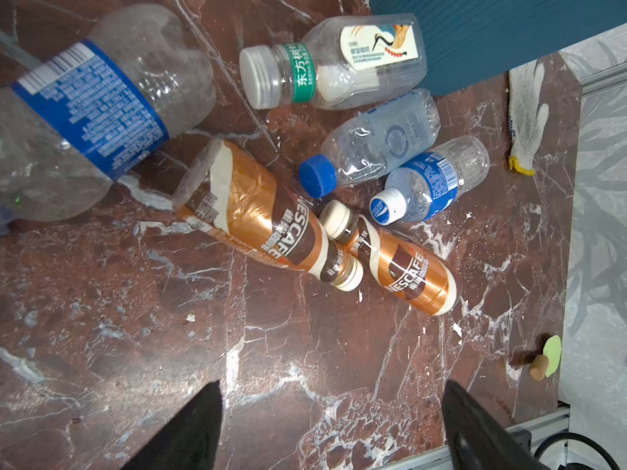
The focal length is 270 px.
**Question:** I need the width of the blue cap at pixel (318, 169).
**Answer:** ~3.2 centimeters

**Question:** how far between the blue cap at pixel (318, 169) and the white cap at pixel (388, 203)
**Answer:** ~7.8 centimeters

